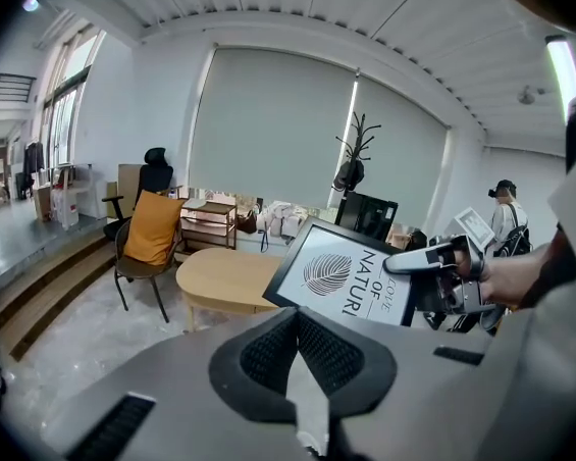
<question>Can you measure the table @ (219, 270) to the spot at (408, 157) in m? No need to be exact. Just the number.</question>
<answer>2.5</answer>
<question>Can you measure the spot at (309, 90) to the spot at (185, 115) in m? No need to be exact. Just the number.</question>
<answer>1.4</answer>
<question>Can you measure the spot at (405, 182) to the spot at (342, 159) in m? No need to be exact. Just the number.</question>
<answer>1.0</answer>
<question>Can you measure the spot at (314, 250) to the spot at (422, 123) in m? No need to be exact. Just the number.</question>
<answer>2.7</answer>
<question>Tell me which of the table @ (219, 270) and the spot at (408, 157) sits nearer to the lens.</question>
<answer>table @ (219, 270)</answer>
